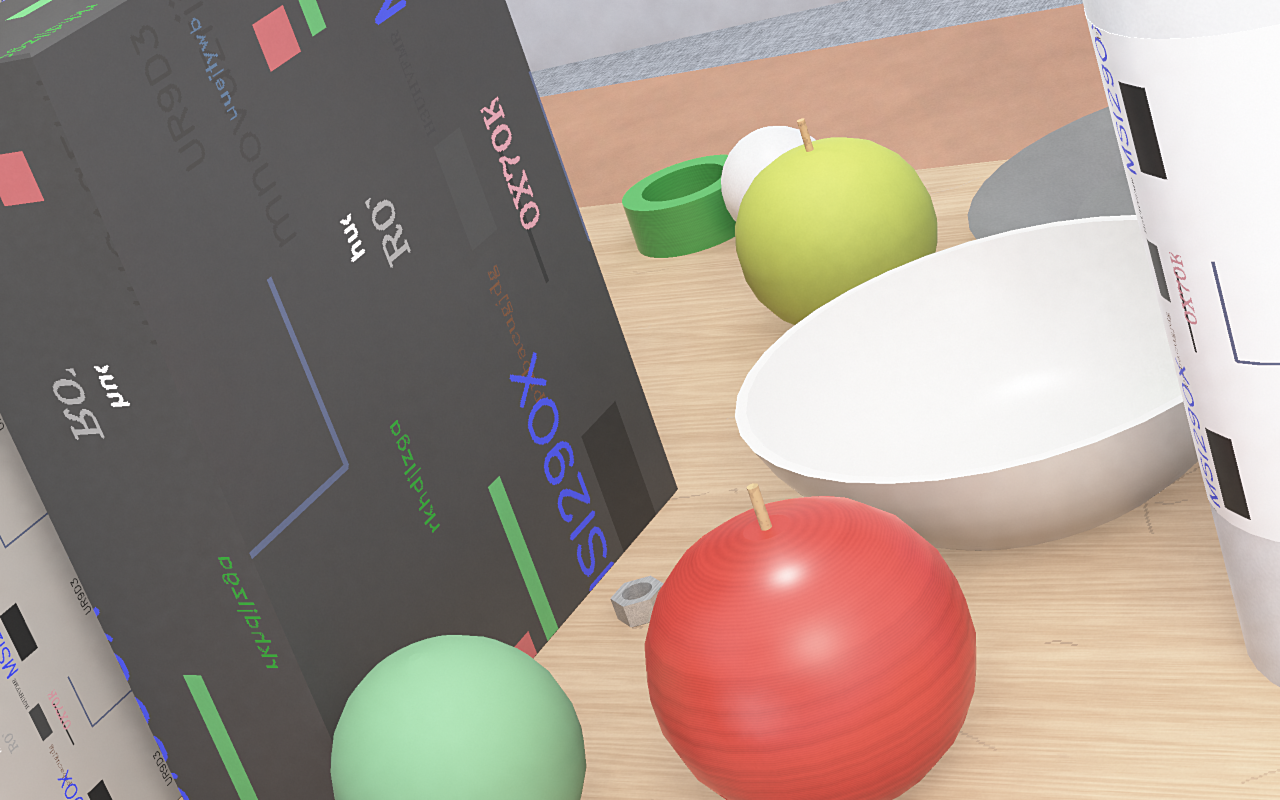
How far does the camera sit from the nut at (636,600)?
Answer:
62.1 cm
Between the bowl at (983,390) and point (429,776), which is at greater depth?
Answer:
The bowl at (983,390)
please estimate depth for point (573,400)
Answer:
64.5 cm
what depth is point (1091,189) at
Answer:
78.1 cm
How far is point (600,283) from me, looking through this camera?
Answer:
65.9 cm
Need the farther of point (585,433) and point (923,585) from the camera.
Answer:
Point (585,433)
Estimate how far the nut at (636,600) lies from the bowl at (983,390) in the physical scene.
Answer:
11.8 cm
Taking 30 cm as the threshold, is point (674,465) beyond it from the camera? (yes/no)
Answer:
Yes
